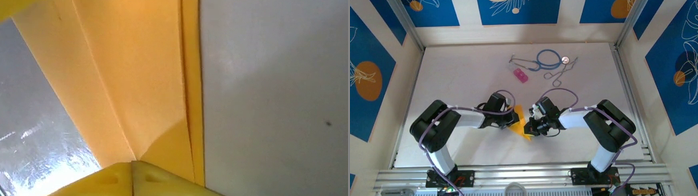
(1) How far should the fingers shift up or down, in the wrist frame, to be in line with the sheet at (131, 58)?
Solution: 0.039 m up.
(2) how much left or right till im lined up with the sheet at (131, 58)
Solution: 0.001 m to the left.
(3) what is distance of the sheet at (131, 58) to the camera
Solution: About 0.077 m.
